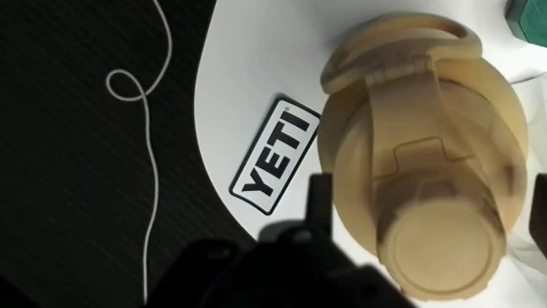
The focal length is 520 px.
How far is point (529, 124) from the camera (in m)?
0.398
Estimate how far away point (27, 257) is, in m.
1.502
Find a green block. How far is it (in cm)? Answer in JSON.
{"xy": [544, 13], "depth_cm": 34.9}
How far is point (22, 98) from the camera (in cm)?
133.9
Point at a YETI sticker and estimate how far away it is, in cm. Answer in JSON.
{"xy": [286, 133], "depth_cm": 43.4}
